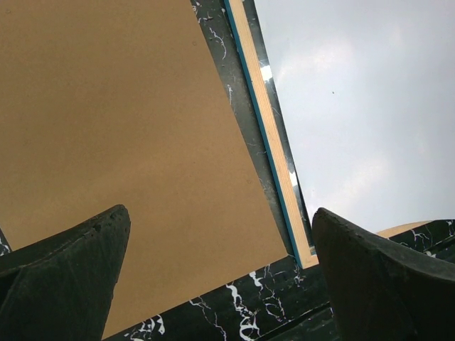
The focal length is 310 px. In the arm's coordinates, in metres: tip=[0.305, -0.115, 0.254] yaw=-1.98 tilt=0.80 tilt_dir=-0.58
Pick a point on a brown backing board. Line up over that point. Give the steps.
Brown backing board: pixel (76, 92)
Going straight down, the gripper lands at: (191, 170)
Gap right in the picture ~ -0.130 m
Gap up in the picture ~ 0.092 m
Picture right, in the arm's axes = (cos(yaw), sin(yaw)) = (cos(-1.98), sin(-1.98)) = (-0.398, -0.917)
Picture up, in the arm's axes = (-sin(yaw), cos(yaw)) = (0.917, -0.398)
Move = gap right * picture right + gap up * picture up = -0.130 * (-0.398, -0.917) + 0.092 * (0.917, -0.398) = (0.136, 0.083) m
Target = tip + move = (0.305, -0.115) + (0.136, 0.083) = (0.441, -0.032) m
Distance to move = sqrt(0.136**2 + 0.083**2) = 0.159 m
Lined up already (within 0.02 m)? 0.159 >= 0.02, so no
